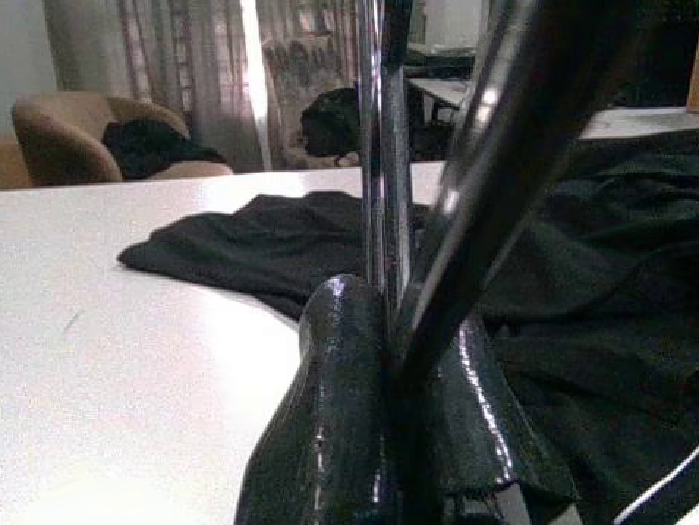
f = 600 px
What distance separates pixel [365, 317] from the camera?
78mm
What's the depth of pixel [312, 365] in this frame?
71mm
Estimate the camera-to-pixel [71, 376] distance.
339mm
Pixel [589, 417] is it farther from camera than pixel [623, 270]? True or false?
False
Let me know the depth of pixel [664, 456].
225mm
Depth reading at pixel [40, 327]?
397mm
